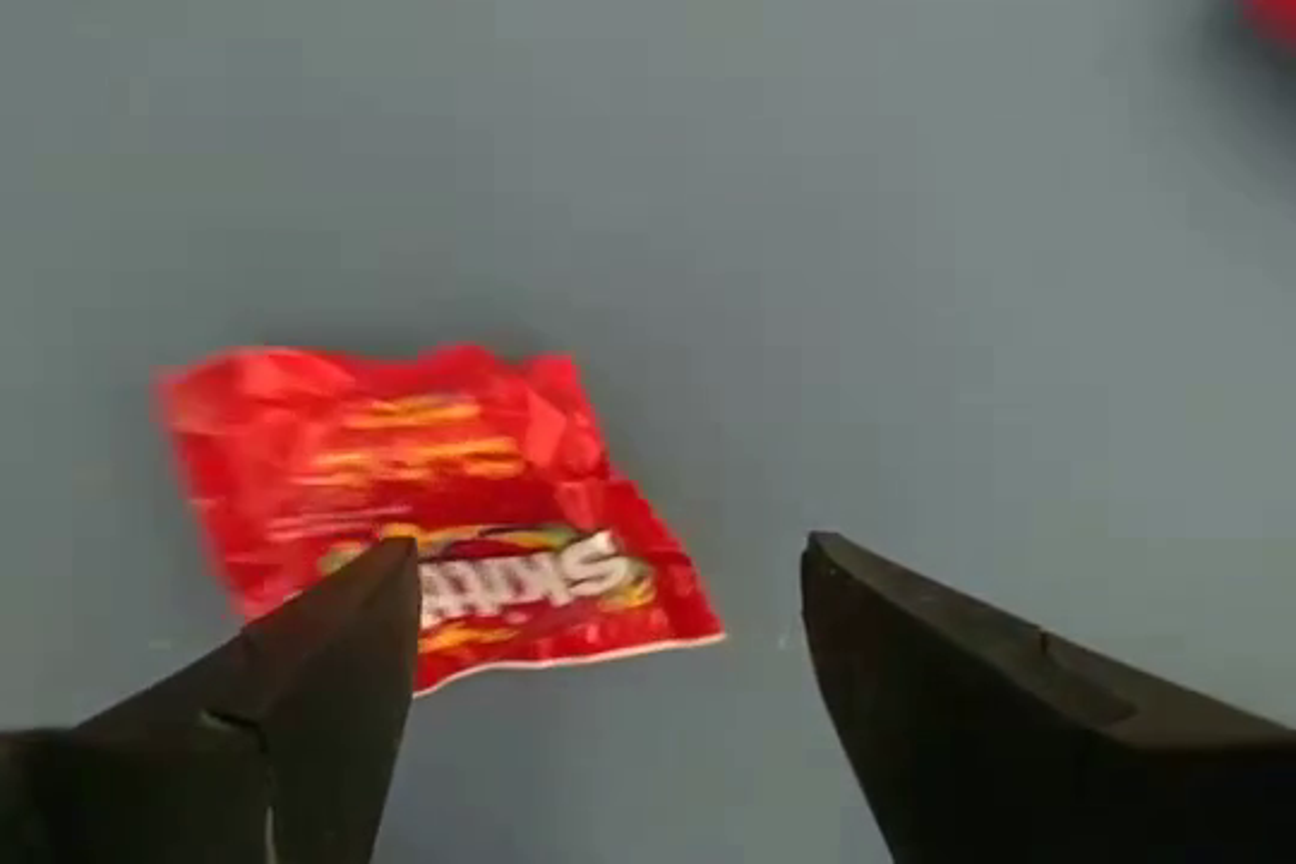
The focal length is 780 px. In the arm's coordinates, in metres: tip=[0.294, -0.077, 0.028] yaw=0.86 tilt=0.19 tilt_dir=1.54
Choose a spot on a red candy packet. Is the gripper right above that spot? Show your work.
Red candy packet: at (344, 452)
Where the gripper would land: (590, 529)
Error right in the image ~ -0.038 m
Error up in the image ~ 0.013 m
Image right, in the arm's axes = (cos(yaw), sin(yaw)) = (cos(0.86), sin(0.86)) = (0.652, 0.758)
Image up, in the arm's axes = (-sin(yaw), cos(yaw)) = (-0.758, 0.652)
Move = error right * image right + error up * image up = -0.038 * (0.652, 0.758) + 0.013 * (-0.758, 0.652) = (-0.035, -0.020) m
Target = tip + move = (0.294, -0.077) + (-0.035, -0.020) = (0.259, -0.097) m
Length of the move = sqrt((-0.035)**2 + (-0.020)**2) = 0.040 m
Lined up (within 0.02 m)? 0.040 >= 0.02, so no
